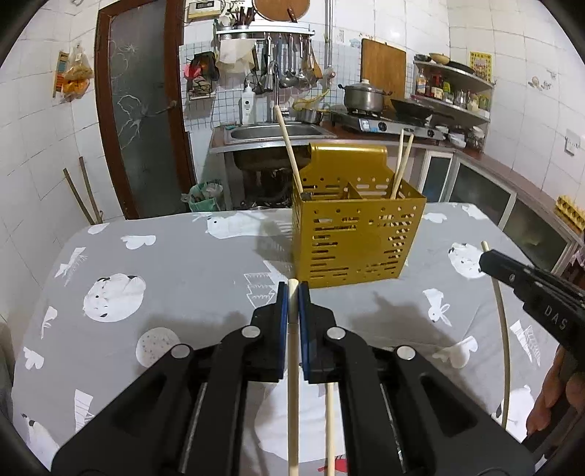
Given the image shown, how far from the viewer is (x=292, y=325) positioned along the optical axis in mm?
111

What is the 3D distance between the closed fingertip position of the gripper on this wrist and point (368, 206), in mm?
139

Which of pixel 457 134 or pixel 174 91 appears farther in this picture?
pixel 457 134

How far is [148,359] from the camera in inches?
7.44

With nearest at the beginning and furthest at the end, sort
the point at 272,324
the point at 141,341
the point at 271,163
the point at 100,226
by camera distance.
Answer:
1. the point at 272,324
2. the point at 141,341
3. the point at 100,226
4. the point at 271,163

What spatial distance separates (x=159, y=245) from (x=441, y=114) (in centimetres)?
156.9

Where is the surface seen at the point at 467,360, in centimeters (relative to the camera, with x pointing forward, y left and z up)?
(18.2, -21.6, -15.6)

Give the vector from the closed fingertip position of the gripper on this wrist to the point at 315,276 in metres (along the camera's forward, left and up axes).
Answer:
(0.151, -0.030, -0.019)

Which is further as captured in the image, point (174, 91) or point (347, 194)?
point (174, 91)

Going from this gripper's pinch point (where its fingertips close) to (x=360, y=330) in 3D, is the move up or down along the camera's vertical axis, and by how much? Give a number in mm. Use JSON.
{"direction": "down", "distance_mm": 76}

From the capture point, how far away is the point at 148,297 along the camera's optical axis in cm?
25.8

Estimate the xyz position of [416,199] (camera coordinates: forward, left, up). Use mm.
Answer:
(228, -142, 39)

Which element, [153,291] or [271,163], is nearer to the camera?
[153,291]

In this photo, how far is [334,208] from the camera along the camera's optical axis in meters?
0.222

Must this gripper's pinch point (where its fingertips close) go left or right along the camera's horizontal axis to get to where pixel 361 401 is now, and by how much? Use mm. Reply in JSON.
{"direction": "right", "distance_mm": 18}

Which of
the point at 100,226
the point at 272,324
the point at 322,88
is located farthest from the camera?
the point at 322,88

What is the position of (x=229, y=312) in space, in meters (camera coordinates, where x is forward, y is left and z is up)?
(0.254, 0.076, -0.094)

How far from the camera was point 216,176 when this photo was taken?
146.6 centimetres

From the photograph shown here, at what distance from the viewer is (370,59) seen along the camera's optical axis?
47.28 inches

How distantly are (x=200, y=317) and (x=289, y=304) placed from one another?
183 mm

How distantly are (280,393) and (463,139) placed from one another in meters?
2.128

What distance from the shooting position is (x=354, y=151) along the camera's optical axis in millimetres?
264

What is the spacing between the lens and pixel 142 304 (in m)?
0.247

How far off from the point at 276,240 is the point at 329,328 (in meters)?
0.284

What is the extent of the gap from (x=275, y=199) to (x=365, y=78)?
1.104 m

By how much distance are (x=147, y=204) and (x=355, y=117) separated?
4.998 ft

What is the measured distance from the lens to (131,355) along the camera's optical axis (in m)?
0.186
